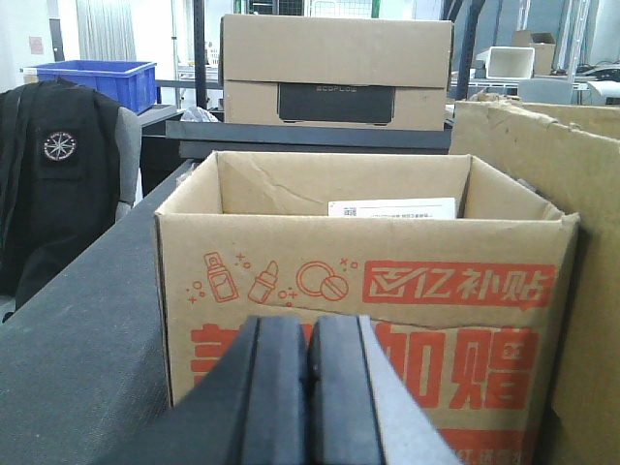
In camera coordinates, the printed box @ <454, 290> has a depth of twenty-three centimetres.
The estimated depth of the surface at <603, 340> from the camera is twenty-one centimetres.
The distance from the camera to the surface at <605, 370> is twenty-one centimetres.
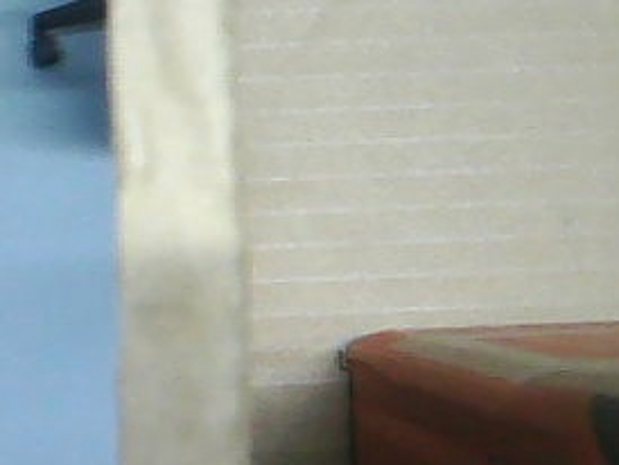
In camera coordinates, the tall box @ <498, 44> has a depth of twenty-seven centimetres.
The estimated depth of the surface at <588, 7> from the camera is twenty-seven centimetres.
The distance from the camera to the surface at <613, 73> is twenty-seven centimetres.
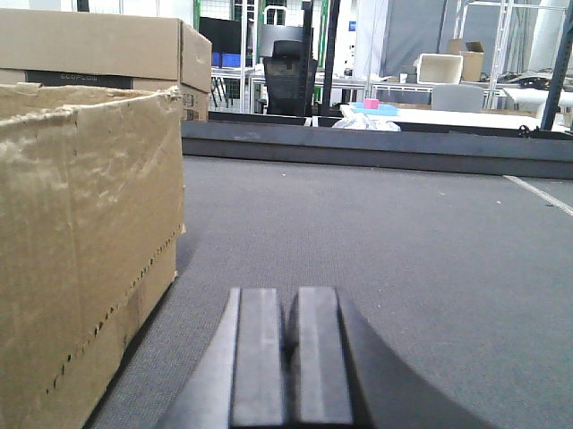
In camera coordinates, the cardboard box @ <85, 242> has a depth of twenty-five centimetres.
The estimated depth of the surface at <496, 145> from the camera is one hundred one centimetres.
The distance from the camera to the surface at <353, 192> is eighty-one centimetres.
